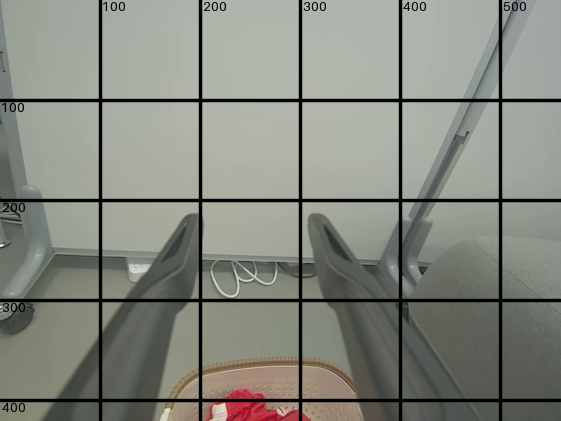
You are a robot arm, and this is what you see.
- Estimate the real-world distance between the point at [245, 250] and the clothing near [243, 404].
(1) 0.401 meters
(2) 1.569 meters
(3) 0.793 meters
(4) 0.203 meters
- 1
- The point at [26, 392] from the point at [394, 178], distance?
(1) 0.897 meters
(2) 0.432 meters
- 1
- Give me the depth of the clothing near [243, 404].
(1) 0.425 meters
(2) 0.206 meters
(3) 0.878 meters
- 1
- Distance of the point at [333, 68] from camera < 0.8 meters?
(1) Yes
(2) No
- 1
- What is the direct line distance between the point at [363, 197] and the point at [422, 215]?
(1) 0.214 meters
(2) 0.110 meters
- 1
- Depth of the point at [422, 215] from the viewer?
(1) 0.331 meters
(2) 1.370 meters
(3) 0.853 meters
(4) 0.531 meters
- 3
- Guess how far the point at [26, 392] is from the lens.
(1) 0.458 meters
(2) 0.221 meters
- 1
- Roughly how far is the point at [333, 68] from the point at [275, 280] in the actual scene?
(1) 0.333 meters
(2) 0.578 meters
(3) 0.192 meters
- 2
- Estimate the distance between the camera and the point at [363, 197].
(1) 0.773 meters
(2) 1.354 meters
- 1
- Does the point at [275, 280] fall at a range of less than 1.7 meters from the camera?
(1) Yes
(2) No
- 1
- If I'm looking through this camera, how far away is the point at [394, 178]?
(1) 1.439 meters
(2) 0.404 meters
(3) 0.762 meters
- 3
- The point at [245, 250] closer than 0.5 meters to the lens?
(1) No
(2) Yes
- 1
